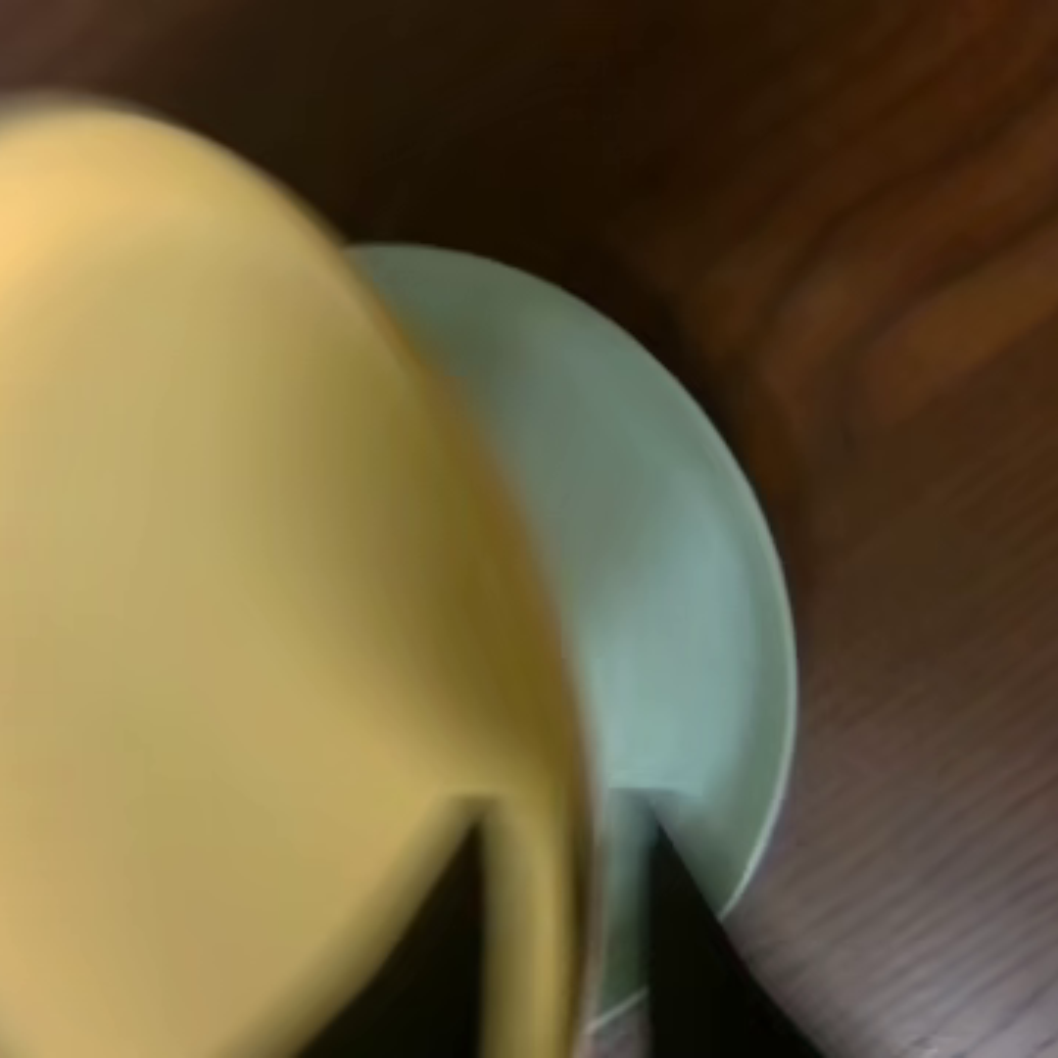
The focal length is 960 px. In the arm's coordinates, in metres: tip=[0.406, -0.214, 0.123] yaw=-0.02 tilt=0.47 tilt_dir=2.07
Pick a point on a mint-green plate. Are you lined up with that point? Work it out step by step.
Mint-green plate: pixel (656, 548)
Spot straight below the gripper: (690, 667)
Gap right in the image ≈ -0.008 m
Gap up in the image ≈ 0.027 m
Image right, in the arm's axes = (cos(yaw), sin(yaw)) = (cos(-0.02), sin(-0.02)) = (1.000, -0.020)
Image up, in the arm's axes = (-sin(yaw), cos(yaw)) = (0.020, 1.000)
Move = gap right × image right + gap up × image up = -0.008 × (1.000, -0.020) + 0.027 × (0.020, 1.000) = (-0.007, 0.027) m
Goal = tip + move = (0.406, -0.214) + (-0.007, 0.027) = (0.399, -0.187) m
Length of the move = √((-0.007)² + 0.027²) = 0.028 m
Lined up (within 0.02 m)? 0.028 ≥ 0.02, so no
